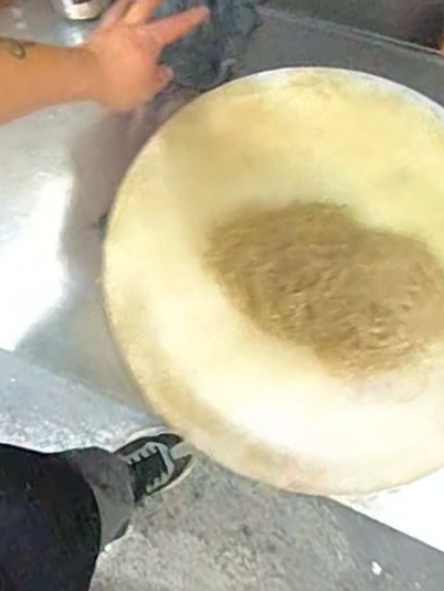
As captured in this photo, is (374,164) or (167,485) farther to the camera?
(167,485)

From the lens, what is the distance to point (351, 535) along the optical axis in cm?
133.8

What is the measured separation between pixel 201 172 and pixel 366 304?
20.2 centimetres

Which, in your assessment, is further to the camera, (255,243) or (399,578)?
(399,578)

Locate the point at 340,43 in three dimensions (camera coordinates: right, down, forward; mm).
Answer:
(133, -281, 687)

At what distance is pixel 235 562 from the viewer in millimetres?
1332

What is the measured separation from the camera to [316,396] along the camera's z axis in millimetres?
584

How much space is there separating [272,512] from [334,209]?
34.90 inches

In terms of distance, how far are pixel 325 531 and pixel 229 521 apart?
0.188 m

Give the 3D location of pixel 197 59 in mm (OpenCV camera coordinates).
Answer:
(-27, -257, 670)

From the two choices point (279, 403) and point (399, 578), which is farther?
point (399, 578)

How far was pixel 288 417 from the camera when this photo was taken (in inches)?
22.83

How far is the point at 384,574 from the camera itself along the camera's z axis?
135.2 cm

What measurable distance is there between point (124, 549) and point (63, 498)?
0.680 m

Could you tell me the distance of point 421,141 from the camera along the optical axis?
0.639 metres

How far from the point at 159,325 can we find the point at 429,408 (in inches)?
9.84

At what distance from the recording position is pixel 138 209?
0.622m

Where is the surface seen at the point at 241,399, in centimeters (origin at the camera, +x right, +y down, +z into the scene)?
(1.7, 8.8, 58.3)

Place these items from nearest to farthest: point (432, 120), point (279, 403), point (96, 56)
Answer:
point (96, 56) < point (279, 403) < point (432, 120)

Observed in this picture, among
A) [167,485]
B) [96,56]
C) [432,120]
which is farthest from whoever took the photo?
[167,485]

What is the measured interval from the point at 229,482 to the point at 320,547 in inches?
8.31

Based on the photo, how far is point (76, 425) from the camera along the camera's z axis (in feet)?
4.481

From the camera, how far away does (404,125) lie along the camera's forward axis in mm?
642
